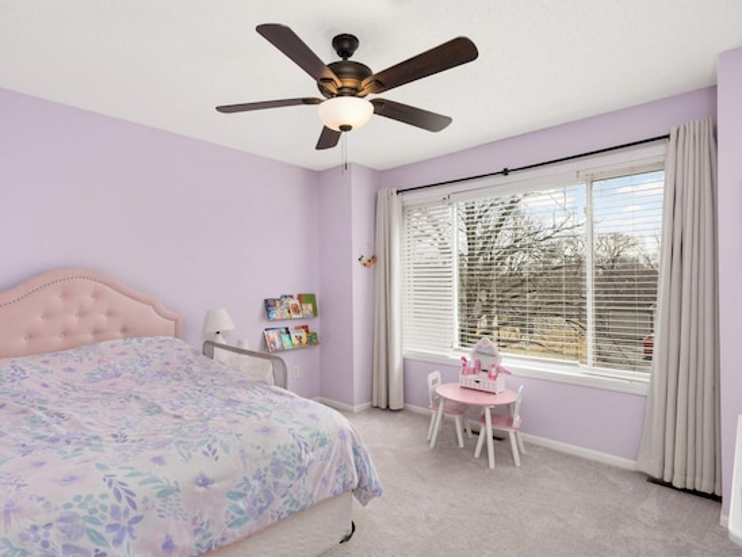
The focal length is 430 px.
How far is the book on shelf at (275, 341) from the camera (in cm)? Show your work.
Endpoints: (264, 340), (291, 340)
Real size ~ 24.8 cm
Apparent size = 291 - 264 = 27 px
Distance from the camera = focal length * real size / apparent size = 430 * 24.8 / 27 = 395.0 cm
